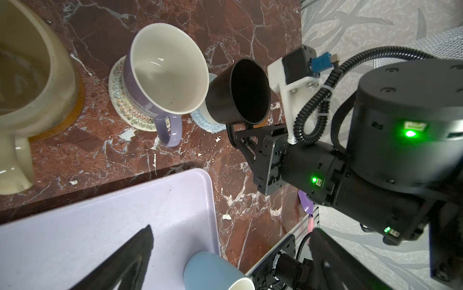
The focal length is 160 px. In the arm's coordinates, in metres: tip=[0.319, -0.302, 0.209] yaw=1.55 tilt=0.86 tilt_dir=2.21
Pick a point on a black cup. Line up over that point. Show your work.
Black cup: pixel (241, 90)
Spot straight below the gripper: (142, 184)
Offset right in the picture: about 0.150 m
Offset up in the picture: about 0.145 m
Picture right, in the arm's axes = (cos(yaw), sin(yaw)) = (cos(1.55), sin(1.55)) = (0.021, 1.000)
Picture up, in the arm's axes = (-sin(yaw), cos(yaw)) = (-1.000, 0.021)
Move = offset right * picture right + offset up * picture up = 0.150 * (0.021, 1.000) + 0.145 * (-1.000, 0.021) = (-0.142, 0.153) m
Goal = tip + move = (0.319, -0.302) + (-0.142, 0.153) = (0.177, -0.149) m
Length of the move = sqrt((-0.142)^2 + 0.153^2) = 0.209 m
Already lined up (within 0.02 m)? 0.209 >= 0.02, so no
